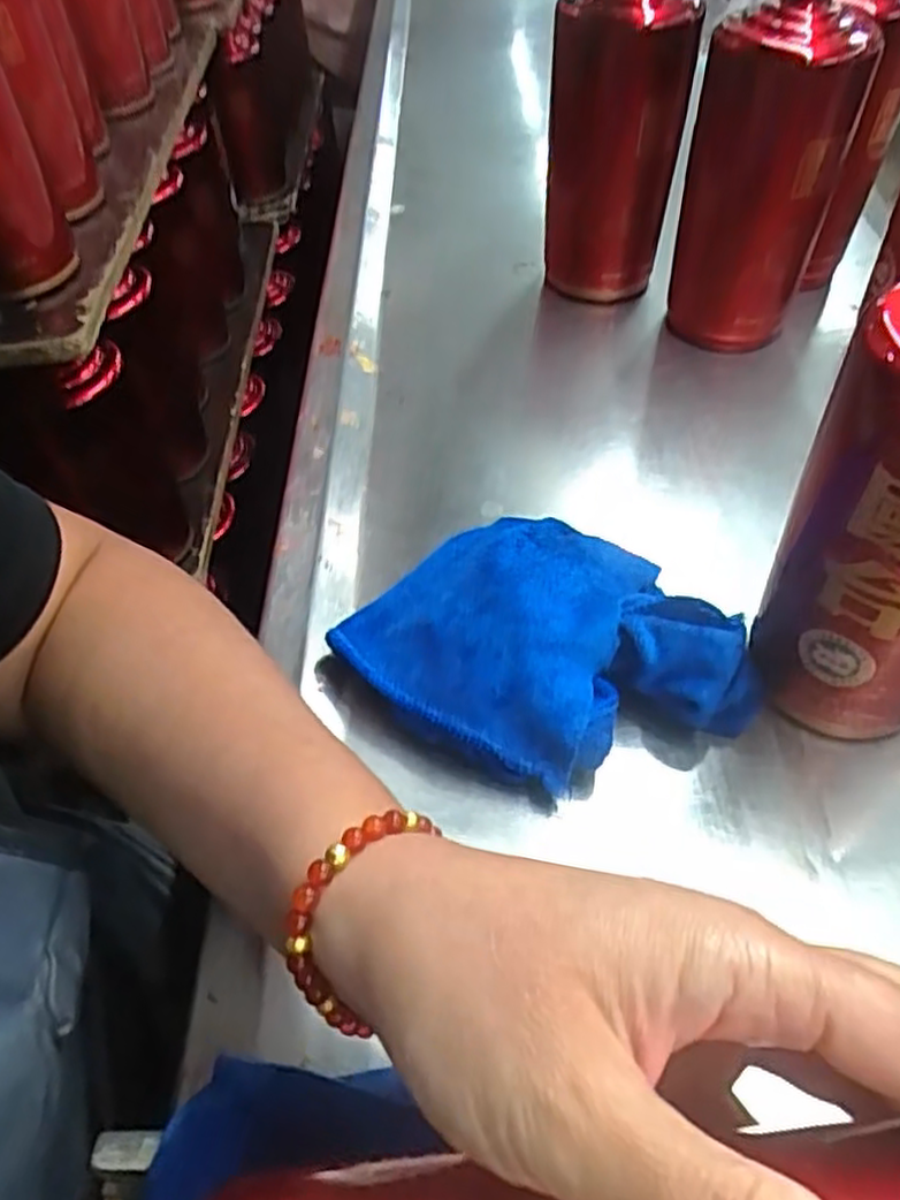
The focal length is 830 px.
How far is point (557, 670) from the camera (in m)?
0.330
